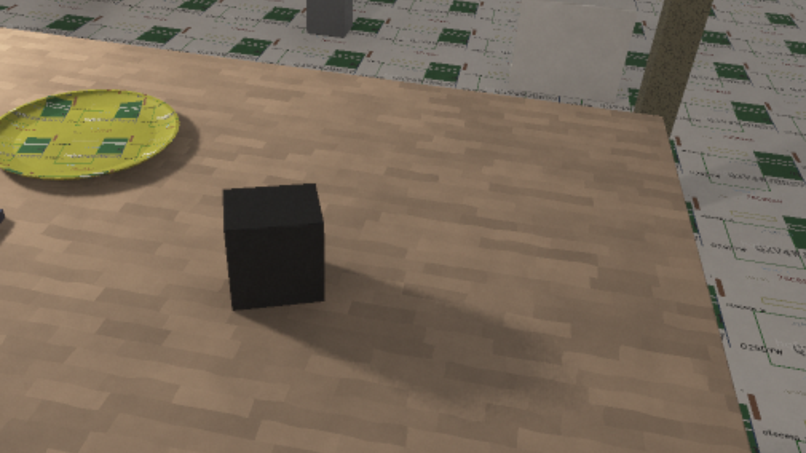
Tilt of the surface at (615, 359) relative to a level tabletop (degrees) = 0
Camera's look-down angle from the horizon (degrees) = 36
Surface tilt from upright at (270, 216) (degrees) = 90
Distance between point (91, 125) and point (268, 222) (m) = 0.332
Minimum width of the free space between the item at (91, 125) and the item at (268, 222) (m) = 0.162
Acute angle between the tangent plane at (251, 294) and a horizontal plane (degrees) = 90
